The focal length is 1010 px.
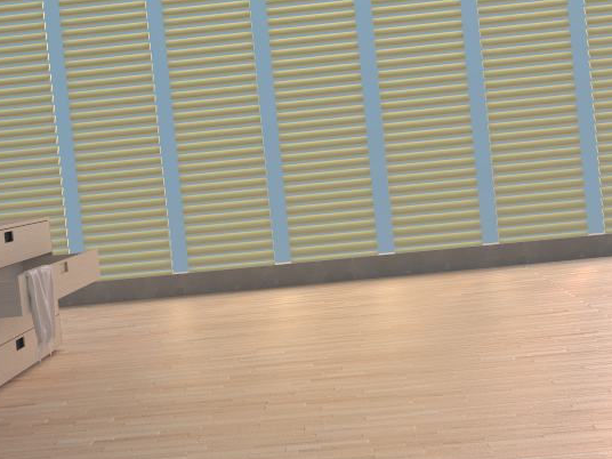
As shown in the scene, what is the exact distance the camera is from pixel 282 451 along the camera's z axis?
265 centimetres

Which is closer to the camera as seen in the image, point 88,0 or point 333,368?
point 333,368

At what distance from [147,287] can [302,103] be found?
1.48 m

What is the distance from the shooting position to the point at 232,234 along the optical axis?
247 inches

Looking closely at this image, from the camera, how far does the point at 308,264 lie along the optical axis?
6219mm

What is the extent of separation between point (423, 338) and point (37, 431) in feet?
5.24

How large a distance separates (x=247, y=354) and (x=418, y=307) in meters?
1.11

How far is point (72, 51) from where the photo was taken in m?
6.23

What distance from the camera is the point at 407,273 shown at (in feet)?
20.3

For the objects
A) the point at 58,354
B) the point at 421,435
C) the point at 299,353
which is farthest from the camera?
the point at 58,354

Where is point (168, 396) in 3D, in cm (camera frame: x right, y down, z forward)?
(-47, 57, 344)

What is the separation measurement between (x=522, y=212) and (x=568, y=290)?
1282 millimetres

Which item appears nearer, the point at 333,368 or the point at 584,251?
the point at 333,368

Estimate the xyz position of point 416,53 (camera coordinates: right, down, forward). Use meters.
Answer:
(0.67, -1.07, 6.13)

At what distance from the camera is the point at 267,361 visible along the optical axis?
12.8 ft

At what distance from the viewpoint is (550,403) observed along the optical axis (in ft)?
9.42

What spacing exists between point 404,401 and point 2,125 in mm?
4050

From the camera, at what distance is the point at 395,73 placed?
6.15 metres

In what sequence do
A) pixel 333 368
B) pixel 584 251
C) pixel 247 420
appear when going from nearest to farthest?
pixel 247 420
pixel 333 368
pixel 584 251

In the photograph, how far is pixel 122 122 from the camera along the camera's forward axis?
624 cm

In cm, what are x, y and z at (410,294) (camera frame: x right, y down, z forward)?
(55, 34, 536)

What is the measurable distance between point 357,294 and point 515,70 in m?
1.74

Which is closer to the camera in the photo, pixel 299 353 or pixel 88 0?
pixel 299 353
